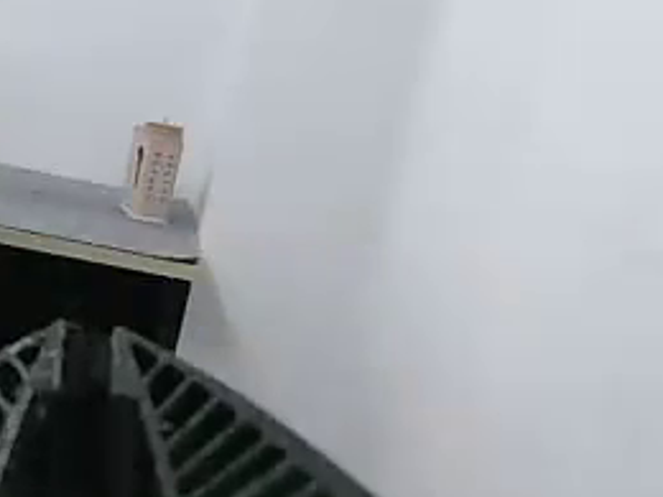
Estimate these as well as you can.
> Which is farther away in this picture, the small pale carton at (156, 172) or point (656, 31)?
small pale carton at (156, 172)
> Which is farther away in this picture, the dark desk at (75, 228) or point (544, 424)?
dark desk at (75, 228)
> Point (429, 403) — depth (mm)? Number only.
1309
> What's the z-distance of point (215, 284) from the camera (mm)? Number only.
2014
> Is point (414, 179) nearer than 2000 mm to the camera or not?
yep
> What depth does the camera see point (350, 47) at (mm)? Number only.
1642
